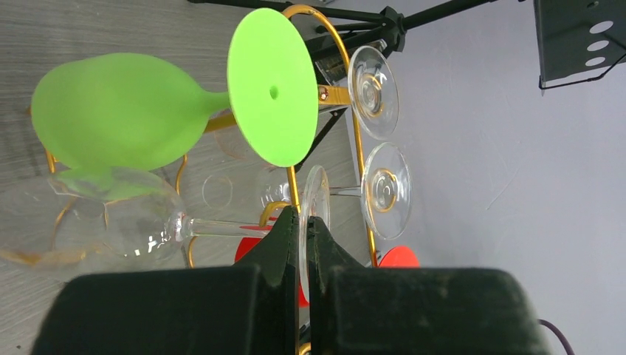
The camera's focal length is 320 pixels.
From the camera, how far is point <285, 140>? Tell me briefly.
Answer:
Roughly 6.4 in.
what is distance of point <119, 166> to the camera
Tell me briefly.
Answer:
Somewhere near 8.0 in.
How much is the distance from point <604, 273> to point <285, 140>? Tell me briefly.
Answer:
It comes to 32.1 in.
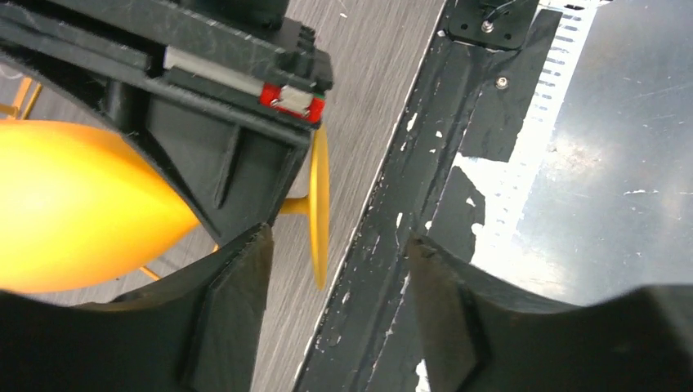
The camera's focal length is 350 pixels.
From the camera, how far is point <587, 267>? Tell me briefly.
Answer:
Roughly 11.5 in.
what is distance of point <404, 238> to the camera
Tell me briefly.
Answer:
Somewhere near 13.1 in.
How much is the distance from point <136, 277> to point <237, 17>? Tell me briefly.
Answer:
It comes to 15.3 in.
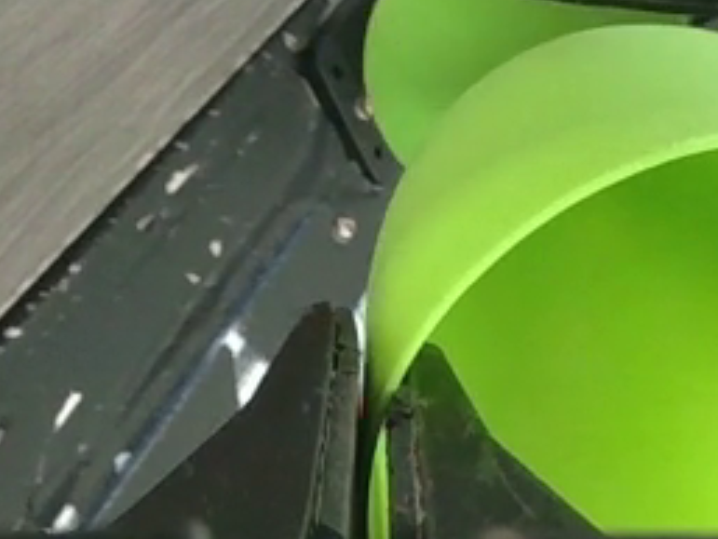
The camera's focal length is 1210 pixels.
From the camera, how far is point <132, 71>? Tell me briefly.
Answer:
Roughly 16.1 in.
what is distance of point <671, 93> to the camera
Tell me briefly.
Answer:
Somewhere near 4.9 in.
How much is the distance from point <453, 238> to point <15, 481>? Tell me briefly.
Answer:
It comes to 10.3 in.
